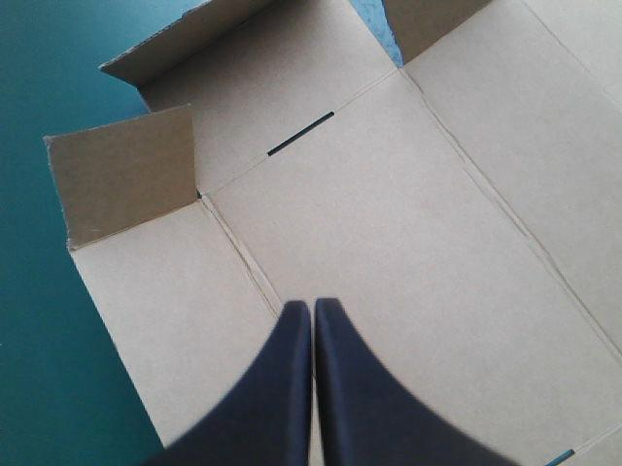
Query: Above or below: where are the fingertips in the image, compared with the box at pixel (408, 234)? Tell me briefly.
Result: The fingertips appear below the box at pixel (408, 234) in the image.
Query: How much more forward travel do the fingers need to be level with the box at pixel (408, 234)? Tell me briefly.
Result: About 0.210 meters, forward only.
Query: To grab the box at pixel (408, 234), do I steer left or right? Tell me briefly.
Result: Pretty sure it's right.
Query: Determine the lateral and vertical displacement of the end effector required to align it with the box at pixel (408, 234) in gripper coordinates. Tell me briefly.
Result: Move the gripper 0.072 meters right and 0.065 meters down.
